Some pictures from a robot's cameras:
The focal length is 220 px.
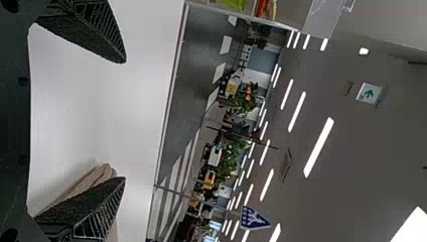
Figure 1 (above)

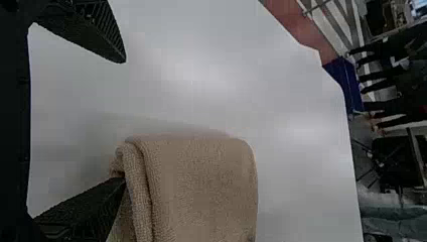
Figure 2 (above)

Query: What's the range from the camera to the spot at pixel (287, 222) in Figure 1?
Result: Around 4.65 metres.
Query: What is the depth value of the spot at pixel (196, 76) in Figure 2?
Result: The camera is 0.31 metres from the spot at pixel (196, 76) in Figure 2.
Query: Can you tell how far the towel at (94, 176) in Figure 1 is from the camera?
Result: 0.36 metres, roughly.
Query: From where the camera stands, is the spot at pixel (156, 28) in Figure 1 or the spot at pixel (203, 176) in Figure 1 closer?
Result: The spot at pixel (156, 28) in Figure 1 sits closer.
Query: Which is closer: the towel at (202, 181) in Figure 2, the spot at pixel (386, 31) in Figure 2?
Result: I'd say the towel at (202, 181) in Figure 2.
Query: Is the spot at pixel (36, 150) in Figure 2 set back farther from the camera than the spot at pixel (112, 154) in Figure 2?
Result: nope
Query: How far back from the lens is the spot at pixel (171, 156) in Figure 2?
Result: Depth: 0.22 metres.
